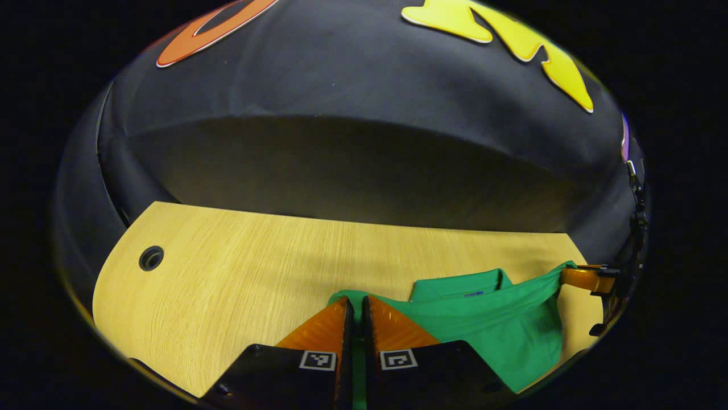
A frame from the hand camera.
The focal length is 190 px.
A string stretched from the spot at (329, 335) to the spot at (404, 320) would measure 47 mm.
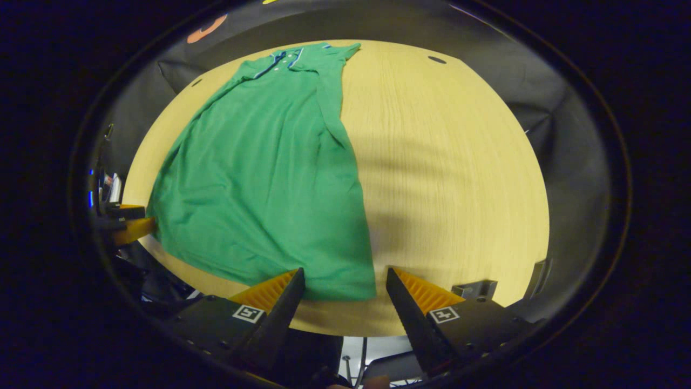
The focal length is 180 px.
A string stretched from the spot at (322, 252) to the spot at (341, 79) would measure 271 mm.
